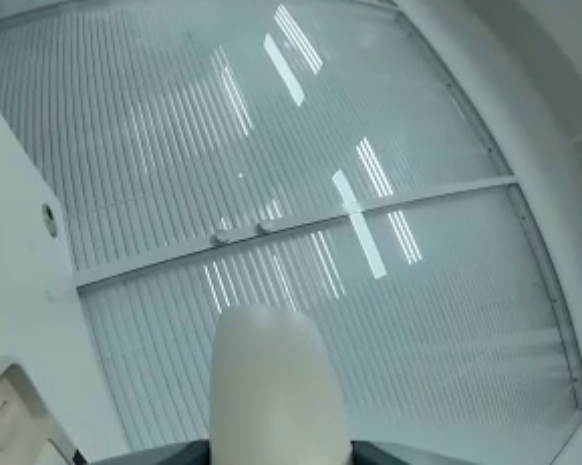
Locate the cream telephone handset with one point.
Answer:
[272,405]

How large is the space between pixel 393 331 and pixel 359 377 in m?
0.16

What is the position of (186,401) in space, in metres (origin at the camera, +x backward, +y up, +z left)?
(-0.537, -0.339, 0.216)

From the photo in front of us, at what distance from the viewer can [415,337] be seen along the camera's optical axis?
770mm

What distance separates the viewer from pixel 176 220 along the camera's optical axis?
0.68m

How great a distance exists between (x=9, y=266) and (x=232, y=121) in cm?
67.7

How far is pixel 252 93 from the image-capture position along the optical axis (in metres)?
0.92

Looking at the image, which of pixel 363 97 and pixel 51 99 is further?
pixel 363 97

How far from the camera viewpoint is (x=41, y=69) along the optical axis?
0.74 m

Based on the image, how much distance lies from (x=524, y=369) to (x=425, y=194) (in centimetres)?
73.2

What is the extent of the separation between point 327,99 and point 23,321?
1013mm

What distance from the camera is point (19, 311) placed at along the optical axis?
0.920 feet

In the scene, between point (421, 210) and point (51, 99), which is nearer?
point (51, 99)

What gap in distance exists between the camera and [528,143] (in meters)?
1.43

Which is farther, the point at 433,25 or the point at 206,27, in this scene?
the point at 433,25

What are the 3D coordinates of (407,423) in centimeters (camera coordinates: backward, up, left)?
(-66.1, -48.4, -31.0)

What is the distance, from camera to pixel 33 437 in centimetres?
12.6

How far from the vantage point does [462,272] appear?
3.031 feet
